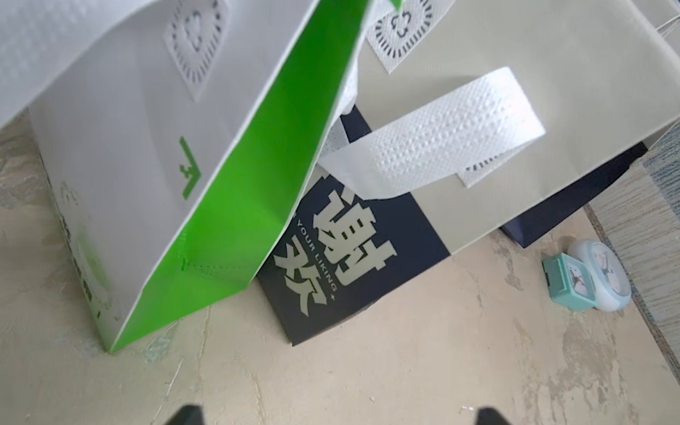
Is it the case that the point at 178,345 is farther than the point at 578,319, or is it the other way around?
the point at 578,319

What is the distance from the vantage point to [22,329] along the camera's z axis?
0.744 ft

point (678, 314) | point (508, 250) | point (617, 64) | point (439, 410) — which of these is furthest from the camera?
point (678, 314)

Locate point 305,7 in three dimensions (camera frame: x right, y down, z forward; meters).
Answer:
(-0.007, -0.040, 0.079)

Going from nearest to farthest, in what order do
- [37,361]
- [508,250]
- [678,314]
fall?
[37,361] → [508,250] → [678,314]

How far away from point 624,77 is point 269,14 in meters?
0.119

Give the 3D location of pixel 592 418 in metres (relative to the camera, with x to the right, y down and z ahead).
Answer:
(0.298, 0.228, 0.446)

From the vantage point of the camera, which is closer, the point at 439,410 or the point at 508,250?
the point at 439,410

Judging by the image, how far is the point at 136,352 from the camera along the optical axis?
25.0 cm

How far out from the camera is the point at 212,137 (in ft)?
0.342

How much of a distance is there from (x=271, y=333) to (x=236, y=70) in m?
0.241

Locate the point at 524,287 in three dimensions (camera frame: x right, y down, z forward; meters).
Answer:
(0.243, 0.093, 0.496)

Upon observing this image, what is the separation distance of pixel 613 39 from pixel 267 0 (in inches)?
4.57

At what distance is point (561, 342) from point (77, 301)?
521mm

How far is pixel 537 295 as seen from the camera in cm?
50.4

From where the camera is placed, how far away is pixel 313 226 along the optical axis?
0.786 ft

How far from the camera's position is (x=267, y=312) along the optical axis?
30.5 centimetres

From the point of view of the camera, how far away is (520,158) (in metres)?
0.152

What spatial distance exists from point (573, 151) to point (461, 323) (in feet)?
1.001

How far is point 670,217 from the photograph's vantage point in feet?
2.210

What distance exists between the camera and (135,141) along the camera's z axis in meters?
0.132

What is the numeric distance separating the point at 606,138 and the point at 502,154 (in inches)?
1.36

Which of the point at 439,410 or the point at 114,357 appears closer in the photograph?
the point at 114,357
